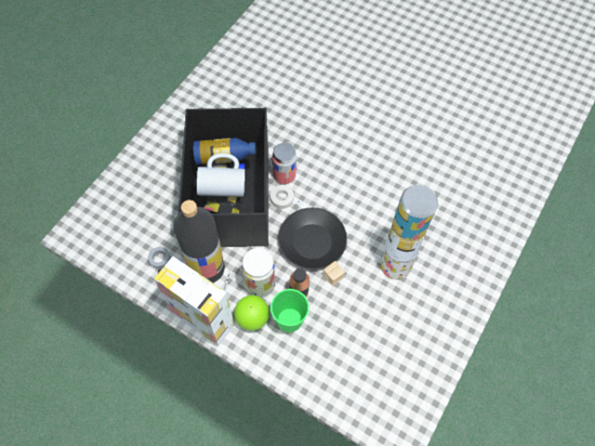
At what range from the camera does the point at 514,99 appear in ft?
5.69

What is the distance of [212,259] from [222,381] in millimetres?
1068

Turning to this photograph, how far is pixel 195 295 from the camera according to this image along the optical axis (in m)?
1.22

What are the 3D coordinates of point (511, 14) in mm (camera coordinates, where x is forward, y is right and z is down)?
(1886, 659, -642)

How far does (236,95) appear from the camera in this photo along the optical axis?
1728 millimetres

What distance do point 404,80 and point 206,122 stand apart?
60.5cm

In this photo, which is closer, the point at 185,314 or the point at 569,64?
the point at 185,314

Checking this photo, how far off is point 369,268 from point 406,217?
31.0cm

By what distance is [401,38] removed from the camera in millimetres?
1835

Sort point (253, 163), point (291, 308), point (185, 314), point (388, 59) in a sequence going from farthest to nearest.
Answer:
point (388, 59), point (253, 163), point (291, 308), point (185, 314)

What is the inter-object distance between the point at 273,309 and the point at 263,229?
0.19m

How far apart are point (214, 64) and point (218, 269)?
2.233ft

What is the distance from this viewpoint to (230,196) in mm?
1476

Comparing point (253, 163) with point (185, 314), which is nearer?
point (185, 314)

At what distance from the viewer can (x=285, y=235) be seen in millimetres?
1511

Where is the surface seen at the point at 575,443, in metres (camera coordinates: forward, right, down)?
(2.208, 0.997, 0.794)

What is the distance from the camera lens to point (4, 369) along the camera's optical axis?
229.2 centimetres

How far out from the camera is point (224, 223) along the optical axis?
139.4cm

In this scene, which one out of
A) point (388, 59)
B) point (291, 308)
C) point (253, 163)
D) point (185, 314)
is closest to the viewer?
point (185, 314)

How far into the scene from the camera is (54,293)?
95.93 inches

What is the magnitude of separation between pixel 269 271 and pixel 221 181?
0.24m

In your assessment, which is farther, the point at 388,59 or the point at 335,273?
the point at 388,59

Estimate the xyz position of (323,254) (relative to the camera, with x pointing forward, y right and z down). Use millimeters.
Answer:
(1500, 63, 77)
